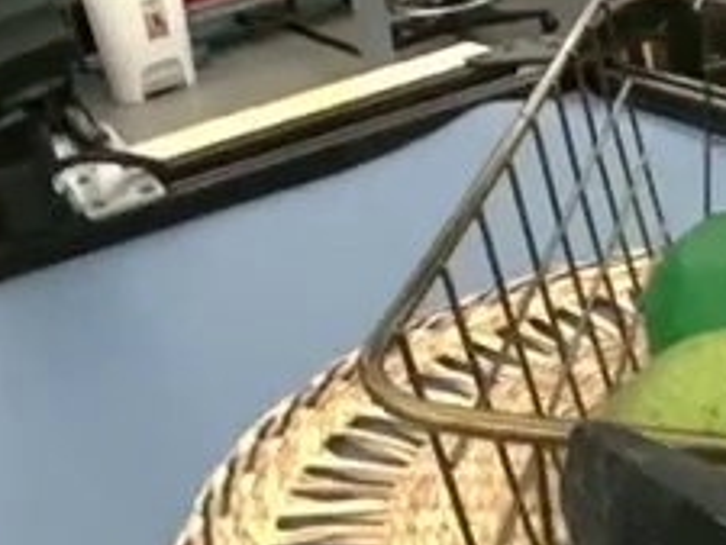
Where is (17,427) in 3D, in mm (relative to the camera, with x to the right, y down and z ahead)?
(-147, 66, 428)

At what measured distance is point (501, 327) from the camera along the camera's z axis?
0.44 m

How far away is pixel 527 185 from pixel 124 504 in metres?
0.28

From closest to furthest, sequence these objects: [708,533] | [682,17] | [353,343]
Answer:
[708,533]
[353,343]
[682,17]

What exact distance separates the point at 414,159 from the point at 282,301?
0.17m

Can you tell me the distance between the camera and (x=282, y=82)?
3512mm

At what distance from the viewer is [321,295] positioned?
49.4 cm

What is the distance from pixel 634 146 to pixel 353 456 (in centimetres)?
30.4

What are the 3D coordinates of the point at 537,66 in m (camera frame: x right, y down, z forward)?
(0.105, -0.131, 0.698)

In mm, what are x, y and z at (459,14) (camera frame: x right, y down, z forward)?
(292, -832, 3506)

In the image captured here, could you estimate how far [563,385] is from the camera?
1.286ft

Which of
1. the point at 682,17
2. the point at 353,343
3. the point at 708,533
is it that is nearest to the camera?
the point at 708,533

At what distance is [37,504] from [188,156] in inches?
12.59

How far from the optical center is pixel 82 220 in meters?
0.59

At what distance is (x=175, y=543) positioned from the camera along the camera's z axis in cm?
34.8

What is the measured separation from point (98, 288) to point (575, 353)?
0.25 metres

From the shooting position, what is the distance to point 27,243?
0.57 metres

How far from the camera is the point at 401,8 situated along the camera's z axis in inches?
139.52

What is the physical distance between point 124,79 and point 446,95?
304.7cm

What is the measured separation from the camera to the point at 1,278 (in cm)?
56.8

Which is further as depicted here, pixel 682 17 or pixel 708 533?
pixel 682 17

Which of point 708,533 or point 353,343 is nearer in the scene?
point 708,533
